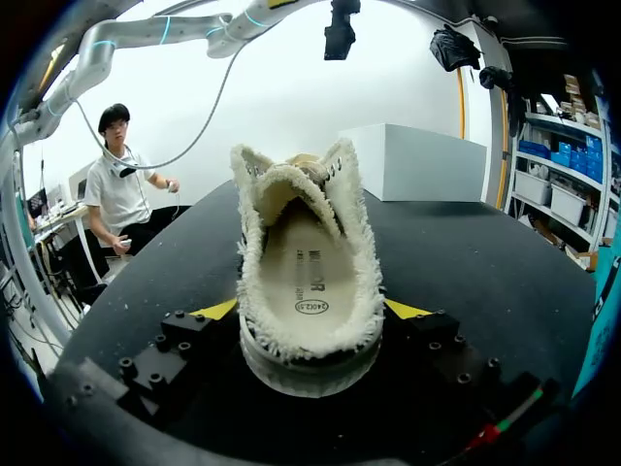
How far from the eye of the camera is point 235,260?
0.610ft

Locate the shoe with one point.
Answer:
(306, 263)

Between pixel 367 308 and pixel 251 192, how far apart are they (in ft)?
0.296

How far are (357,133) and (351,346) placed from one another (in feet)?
1.561

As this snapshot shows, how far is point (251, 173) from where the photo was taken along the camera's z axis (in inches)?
4.99

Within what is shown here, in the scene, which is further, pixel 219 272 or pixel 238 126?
pixel 238 126

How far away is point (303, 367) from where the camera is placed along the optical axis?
62 mm

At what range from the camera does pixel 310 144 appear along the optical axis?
1296 millimetres

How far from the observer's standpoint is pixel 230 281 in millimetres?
157

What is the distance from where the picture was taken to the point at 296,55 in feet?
3.317

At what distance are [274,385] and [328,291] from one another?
0.059m

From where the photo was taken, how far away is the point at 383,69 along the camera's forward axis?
3.174ft

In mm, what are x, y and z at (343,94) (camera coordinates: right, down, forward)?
(210, -903, 1118)

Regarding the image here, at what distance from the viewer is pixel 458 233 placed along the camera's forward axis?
0.229 m

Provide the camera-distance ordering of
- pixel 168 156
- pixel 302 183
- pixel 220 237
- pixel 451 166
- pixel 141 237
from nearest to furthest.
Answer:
pixel 302 183 < pixel 220 237 < pixel 451 166 < pixel 141 237 < pixel 168 156

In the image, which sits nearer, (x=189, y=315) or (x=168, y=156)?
(x=189, y=315)

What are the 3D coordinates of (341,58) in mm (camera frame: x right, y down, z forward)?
(27, -158, 136)

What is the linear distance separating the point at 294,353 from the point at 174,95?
173.4 cm
